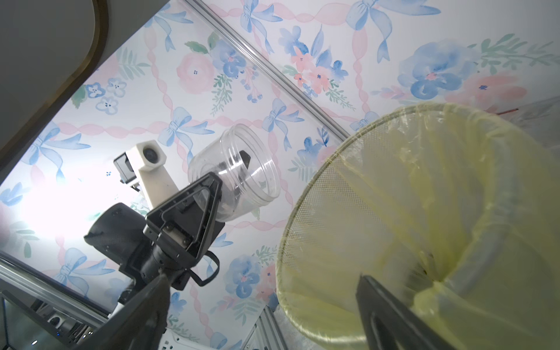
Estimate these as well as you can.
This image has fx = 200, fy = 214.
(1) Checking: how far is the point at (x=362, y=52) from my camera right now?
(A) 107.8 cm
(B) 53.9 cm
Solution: (B)
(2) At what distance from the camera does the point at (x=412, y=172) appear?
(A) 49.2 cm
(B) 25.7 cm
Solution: (B)
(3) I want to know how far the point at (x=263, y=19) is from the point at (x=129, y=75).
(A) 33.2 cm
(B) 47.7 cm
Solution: (B)
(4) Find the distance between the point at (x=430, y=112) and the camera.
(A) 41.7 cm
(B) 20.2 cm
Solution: (B)
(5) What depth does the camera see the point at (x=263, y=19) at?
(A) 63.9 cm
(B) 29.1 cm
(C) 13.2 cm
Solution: (A)
